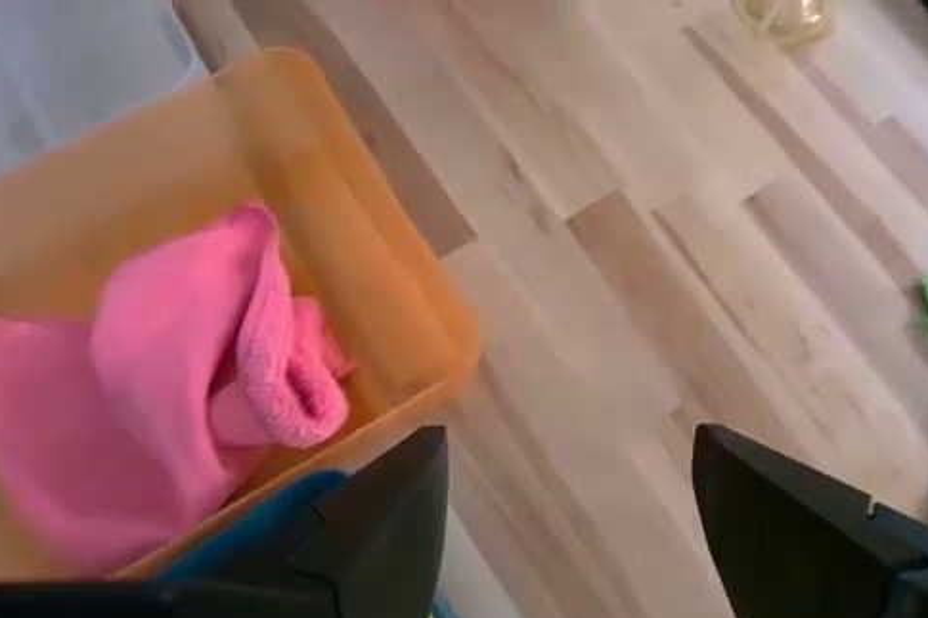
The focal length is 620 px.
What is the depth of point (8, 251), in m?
0.300
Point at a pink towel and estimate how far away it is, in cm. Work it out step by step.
Position in the image: (129, 408)
Edge pixels: (103, 290), (217, 507)
Size in pixels = √((217 - 103)² + (507 - 290)²) = 245 px
Actual size ≈ 10.1 cm
Distance = focal length · actual size / size in pixels = 620 · 10.1 / 245 = 25.6 cm
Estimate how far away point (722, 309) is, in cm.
33.4
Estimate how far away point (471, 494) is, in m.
0.308
